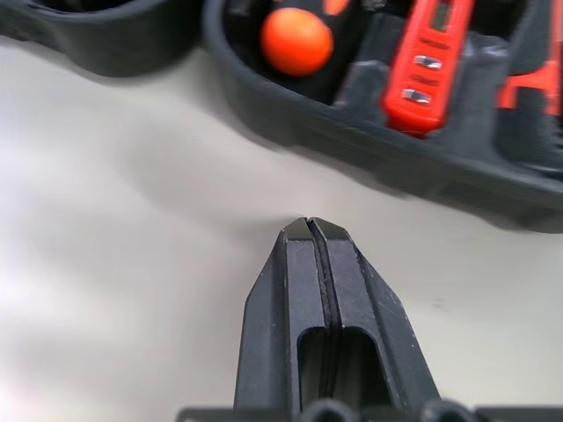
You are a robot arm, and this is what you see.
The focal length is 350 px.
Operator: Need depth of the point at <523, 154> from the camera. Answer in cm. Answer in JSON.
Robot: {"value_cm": 9.3}
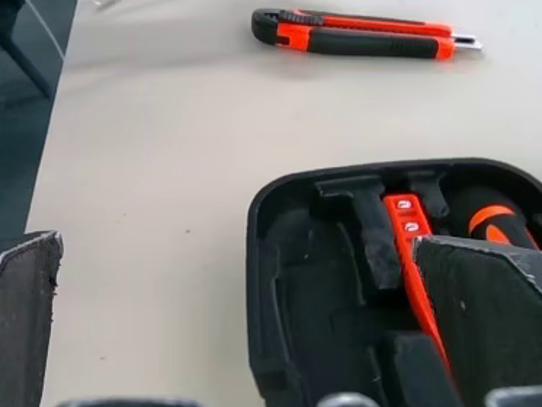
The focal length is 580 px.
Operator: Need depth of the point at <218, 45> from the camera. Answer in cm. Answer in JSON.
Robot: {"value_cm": 41.9}
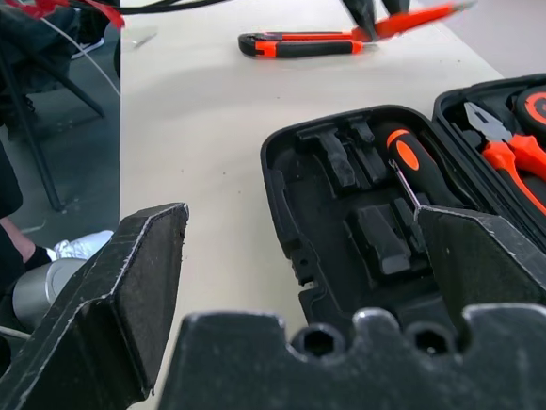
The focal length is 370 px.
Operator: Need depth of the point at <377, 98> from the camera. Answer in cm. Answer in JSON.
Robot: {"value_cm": 36.3}
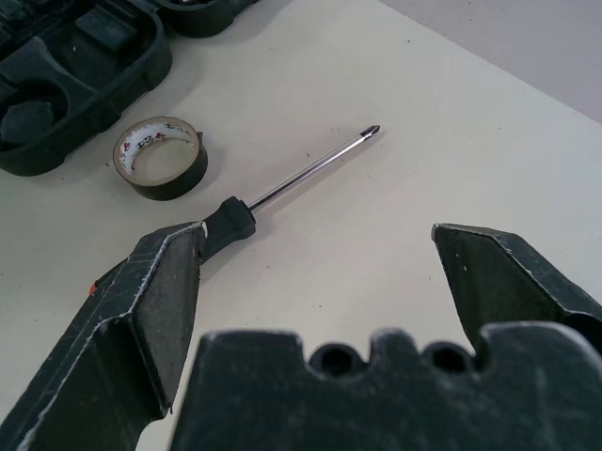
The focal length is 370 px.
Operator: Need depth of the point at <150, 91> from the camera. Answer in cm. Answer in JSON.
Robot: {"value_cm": 26.3}
